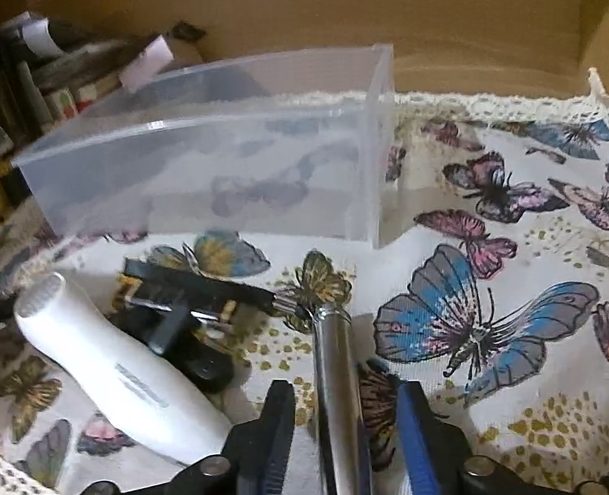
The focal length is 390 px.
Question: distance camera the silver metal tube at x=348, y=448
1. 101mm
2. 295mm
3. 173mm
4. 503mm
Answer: 1. 101mm

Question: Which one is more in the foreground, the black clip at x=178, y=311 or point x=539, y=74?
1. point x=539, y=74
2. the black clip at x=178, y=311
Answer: 2. the black clip at x=178, y=311

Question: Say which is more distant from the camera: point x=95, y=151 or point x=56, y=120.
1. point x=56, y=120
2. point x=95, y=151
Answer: 1. point x=56, y=120

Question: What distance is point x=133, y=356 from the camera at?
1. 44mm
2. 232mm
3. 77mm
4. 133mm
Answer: 4. 133mm

